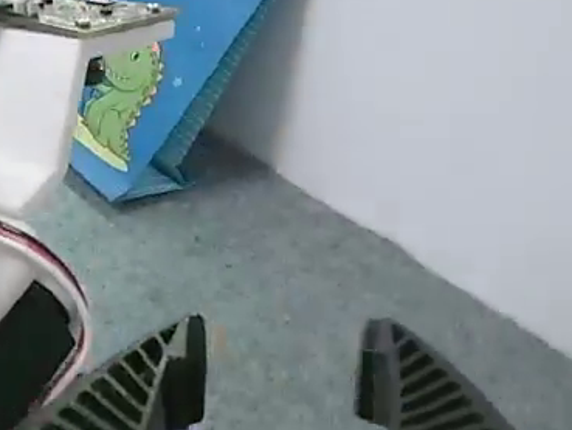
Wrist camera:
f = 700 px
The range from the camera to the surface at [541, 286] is 485 mm.
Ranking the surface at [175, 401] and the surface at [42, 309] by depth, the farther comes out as the surface at [42, 309].
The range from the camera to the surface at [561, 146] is 447 mm.
